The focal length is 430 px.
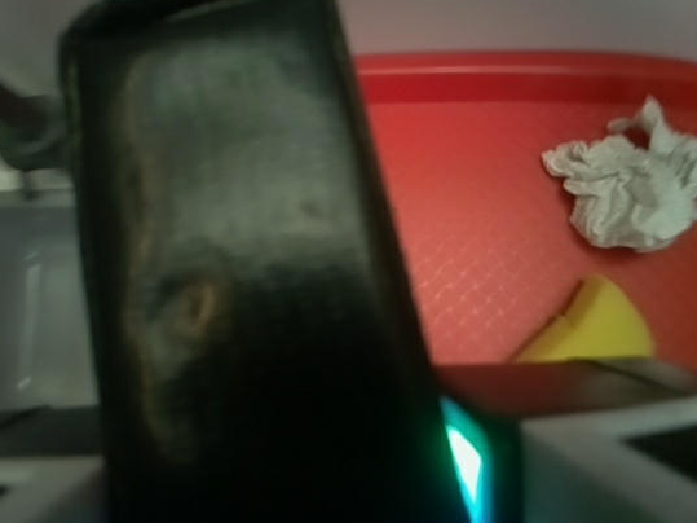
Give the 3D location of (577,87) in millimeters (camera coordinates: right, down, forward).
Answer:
(111, -84, 209)

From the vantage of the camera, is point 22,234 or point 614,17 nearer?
point 614,17

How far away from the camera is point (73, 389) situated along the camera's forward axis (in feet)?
0.74

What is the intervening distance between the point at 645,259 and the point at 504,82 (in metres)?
0.11

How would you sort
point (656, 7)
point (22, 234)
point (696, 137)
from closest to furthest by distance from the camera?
point (656, 7) → point (696, 137) → point (22, 234)

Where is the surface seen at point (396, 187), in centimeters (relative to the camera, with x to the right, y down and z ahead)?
(2.4, -3.8, 21.9)

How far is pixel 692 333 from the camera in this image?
0.19 meters

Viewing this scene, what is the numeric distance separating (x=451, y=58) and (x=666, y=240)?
0.409 feet

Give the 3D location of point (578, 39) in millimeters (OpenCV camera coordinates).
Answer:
(107, -103, 199)

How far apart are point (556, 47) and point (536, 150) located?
0.05 meters

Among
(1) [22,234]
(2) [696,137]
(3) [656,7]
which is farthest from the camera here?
(1) [22,234]

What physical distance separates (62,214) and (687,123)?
1.132 feet

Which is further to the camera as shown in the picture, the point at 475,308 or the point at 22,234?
the point at 22,234

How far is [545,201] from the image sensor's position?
0.688 ft

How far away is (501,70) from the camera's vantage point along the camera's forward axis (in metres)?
0.21

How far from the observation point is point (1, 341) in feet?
0.75

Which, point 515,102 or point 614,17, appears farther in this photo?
point 515,102

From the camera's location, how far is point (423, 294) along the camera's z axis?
209 mm

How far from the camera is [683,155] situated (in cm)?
17.9

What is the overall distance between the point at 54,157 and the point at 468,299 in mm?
235

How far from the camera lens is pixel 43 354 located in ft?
0.76

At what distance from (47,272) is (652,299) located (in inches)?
12.78

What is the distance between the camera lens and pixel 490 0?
18.3 centimetres
